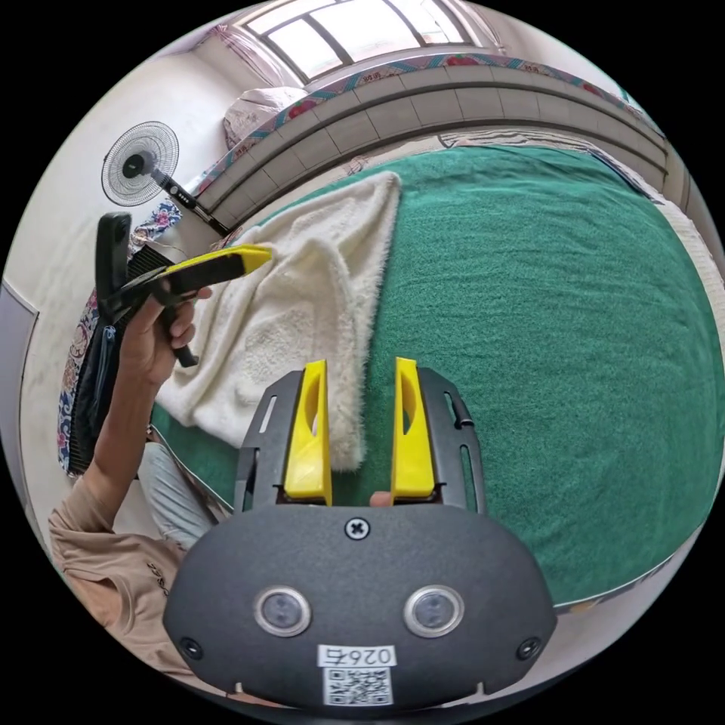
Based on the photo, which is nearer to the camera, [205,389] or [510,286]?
[510,286]

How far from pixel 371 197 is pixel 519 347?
0.429m

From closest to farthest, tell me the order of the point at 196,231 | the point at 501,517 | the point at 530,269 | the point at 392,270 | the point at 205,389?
the point at 501,517 → the point at 530,269 → the point at 392,270 → the point at 205,389 → the point at 196,231

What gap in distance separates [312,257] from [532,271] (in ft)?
1.115

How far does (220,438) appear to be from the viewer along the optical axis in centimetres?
34.1

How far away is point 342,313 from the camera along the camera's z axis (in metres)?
0.252

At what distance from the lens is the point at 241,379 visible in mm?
378

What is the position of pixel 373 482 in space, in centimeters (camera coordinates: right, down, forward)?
(1.4, 12.9, 21.9)

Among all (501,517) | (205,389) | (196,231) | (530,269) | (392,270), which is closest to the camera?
(501,517)

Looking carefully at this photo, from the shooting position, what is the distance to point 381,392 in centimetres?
25.1

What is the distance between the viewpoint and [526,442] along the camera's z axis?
0.546 ft

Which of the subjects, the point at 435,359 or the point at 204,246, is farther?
the point at 204,246

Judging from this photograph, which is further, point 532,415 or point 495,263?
point 495,263

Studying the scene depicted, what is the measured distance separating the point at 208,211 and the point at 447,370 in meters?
2.339

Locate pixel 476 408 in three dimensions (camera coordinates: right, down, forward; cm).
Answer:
(12.1, 4.2, 20.0)

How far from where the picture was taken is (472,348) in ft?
0.725

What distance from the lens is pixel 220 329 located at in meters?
0.470

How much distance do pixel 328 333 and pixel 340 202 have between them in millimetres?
383

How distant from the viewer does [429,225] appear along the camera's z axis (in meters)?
0.307

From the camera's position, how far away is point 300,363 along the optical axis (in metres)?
0.317

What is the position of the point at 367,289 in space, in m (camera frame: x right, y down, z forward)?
(0.009, -0.114, 0.293)

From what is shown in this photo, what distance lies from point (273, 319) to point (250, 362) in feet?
0.314

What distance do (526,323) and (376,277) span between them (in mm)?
214
